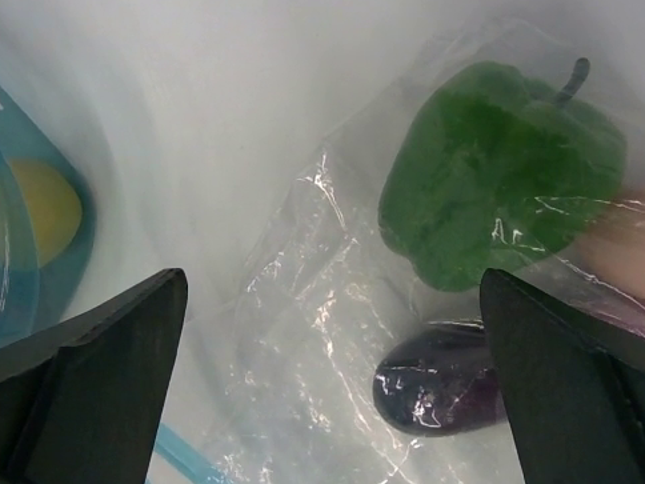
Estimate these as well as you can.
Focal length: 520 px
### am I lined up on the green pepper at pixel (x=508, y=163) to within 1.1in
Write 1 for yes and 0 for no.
0

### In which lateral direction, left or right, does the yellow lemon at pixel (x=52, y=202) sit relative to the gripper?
left

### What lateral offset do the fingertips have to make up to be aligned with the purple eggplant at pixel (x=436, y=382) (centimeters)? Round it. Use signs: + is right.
4

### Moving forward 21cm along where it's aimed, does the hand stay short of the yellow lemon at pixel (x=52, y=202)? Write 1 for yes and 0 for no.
0

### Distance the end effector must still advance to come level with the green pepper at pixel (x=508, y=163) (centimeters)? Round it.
4

